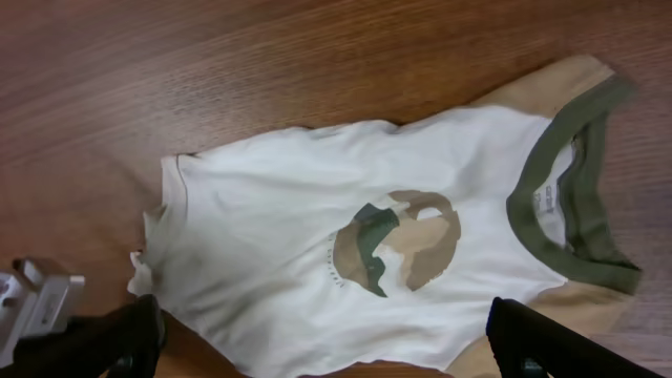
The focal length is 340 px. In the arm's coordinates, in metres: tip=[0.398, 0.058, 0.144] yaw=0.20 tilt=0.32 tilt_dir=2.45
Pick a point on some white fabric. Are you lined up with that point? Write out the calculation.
White fabric: at (263, 194)
Spot straight below the gripper: (378, 199)
Error right in the image ~ -0.089 m
Error up in the image ~ -0.001 m
Image right, in the arm's axes = (cos(yaw), sin(yaw)) = (cos(0.20), sin(0.20)) = (0.980, 0.199)
Image up, in the arm's axes = (-sin(yaw), cos(yaw)) = (-0.199, 0.980)
Move = error right * image right + error up * image up = -0.089 * (0.980, 0.199) + (-0.001) * (-0.199, 0.980) = (-0.087, -0.019) m
Goal = tip + move = (0.398, 0.058) + (-0.087, -0.019) = (0.311, 0.039) m
Distance to move = sqrt((-0.087)**2 + (-0.019)**2) = 0.089 m
Lined up (within 0.02 m)? 0.089 >= 0.02, so no
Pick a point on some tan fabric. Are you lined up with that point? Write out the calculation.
Tan fabric: at (584, 306)
Spot straight below the gripper: (378, 199)
Error right in the image ~ 0.139 m
Error up in the image ~ -0.066 m
Image right, in the arm's axes = (cos(yaw), sin(yaw)) = (cos(0.20), sin(0.20)) = (0.980, 0.199)
Image up, in the arm's axes = (-sin(yaw), cos(yaw)) = (-0.199, 0.980)
Move = error right * image right + error up * image up = 0.139 * (0.980, 0.199) + (-0.066) * (-0.199, 0.980) = (0.149, -0.037) m
Goal = tip + move = (0.398, 0.058) + (0.149, -0.037) = (0.547, 0.021) m
Distance to move = sqrt(0.149**2 + (-0.037)**2) = 0.154 m
Lined up (within 0.02 m)? 0.154 >= 0.02, so no
